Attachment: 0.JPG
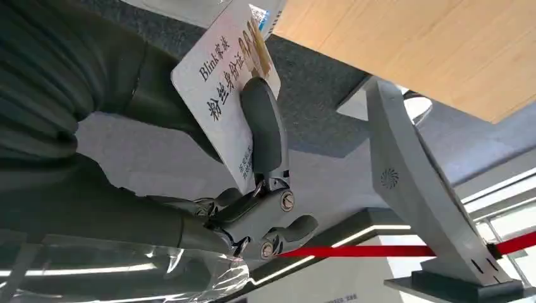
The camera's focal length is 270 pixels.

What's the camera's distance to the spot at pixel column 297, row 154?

That's 1.90 metres.

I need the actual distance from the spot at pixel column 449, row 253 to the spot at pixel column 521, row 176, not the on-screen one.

approx 2.57 metres

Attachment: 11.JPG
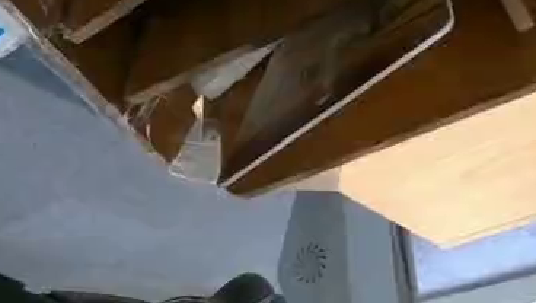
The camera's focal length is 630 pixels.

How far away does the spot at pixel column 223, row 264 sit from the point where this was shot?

2.92 metres or so.

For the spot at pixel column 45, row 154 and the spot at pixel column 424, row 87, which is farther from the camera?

The more distant is the spot at pixel column 45, row 154.

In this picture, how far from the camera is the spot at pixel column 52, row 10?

It's about 0.17 metres away.

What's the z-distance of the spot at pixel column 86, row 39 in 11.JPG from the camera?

0.17 metres from the camera.

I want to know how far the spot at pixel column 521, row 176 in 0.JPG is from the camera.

Roughly 2.70 metres from the viewpoint.

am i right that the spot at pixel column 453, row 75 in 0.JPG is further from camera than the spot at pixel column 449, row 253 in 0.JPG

No.

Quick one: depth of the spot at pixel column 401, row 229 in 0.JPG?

Approximately 3.18 metres.

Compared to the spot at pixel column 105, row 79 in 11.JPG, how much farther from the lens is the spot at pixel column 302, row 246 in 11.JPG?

Around 1.23 metres, I think.

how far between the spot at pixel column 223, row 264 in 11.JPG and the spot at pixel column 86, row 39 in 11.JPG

It's about 2.80 metres.

